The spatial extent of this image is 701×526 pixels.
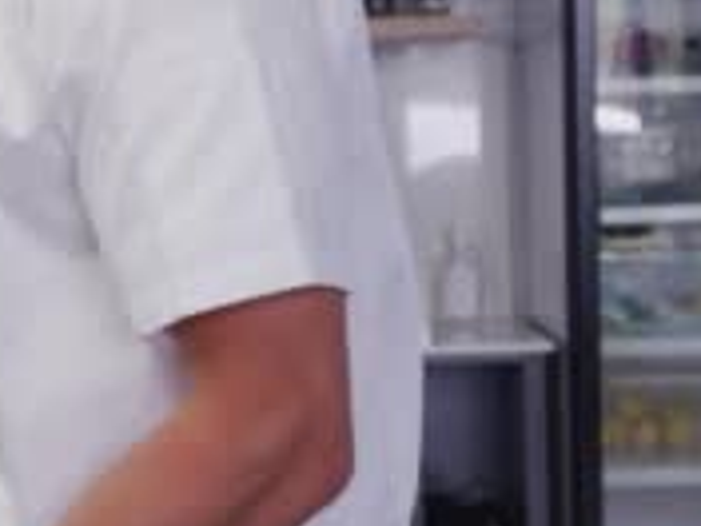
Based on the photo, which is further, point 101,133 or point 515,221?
point 515,221

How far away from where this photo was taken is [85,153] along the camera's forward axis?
1264 millimetres

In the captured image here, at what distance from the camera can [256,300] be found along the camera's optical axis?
4.03 feet

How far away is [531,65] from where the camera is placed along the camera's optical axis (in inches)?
181

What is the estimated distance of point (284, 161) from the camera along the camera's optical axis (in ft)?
4.07

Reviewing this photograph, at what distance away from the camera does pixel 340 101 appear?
1355 millimetres

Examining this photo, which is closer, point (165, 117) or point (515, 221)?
point (165, 117)

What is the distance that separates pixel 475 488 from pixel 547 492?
40 centimetres

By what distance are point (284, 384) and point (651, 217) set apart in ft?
10.3

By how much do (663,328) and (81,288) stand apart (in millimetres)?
3208

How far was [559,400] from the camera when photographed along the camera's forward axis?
4.26m

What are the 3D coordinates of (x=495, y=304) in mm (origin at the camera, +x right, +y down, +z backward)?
(301, 87, -4814)

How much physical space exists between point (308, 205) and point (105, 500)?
0.20 meters

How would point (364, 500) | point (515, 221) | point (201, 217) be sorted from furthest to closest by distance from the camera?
point (515, 221), point (364, 500), point (201, 217)

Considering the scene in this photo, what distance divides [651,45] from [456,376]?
0.79m

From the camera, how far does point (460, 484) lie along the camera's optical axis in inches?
185

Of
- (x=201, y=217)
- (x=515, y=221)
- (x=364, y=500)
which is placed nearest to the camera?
(x=201, y=217)

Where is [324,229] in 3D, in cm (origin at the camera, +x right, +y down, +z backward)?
(-1, -2, -125)

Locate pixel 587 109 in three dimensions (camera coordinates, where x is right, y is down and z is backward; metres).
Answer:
(0.43, -0.28, -4.21)

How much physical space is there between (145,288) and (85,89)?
119 millimetres

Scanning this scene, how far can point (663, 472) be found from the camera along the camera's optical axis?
439 cm

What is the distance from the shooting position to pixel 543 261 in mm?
4491

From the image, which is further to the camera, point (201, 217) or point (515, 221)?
point (515, 221)
